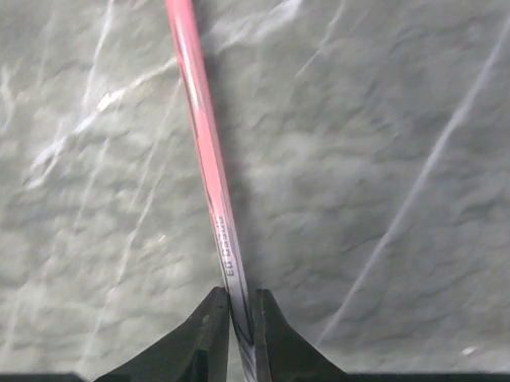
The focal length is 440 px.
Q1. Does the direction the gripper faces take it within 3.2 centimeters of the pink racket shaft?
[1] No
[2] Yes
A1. 1

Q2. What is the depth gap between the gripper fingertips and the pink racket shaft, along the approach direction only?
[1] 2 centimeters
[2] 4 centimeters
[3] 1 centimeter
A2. 2

